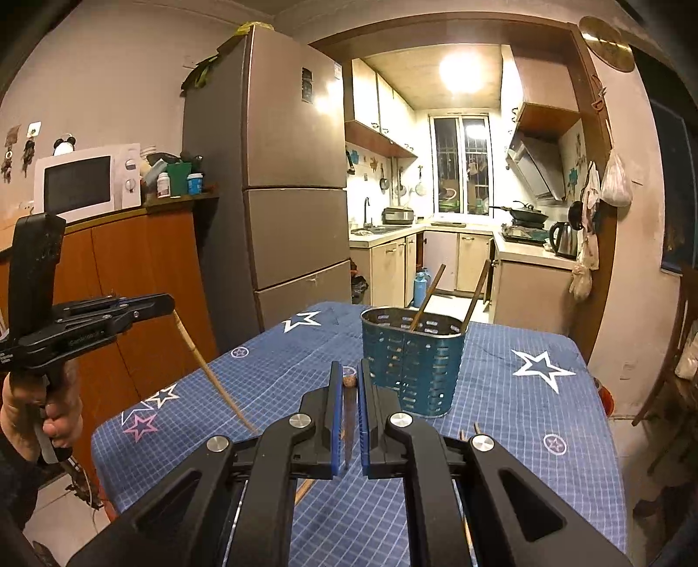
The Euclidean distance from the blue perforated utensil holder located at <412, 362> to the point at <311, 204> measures 86cm.
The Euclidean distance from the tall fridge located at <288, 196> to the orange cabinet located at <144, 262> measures 57cm.
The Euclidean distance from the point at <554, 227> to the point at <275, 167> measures 149cm.
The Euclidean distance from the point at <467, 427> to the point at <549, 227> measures 211cm.
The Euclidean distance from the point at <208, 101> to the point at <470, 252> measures 271cm.
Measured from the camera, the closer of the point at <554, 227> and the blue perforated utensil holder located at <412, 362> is the blue perforated utensil holder located at <412, 362>.
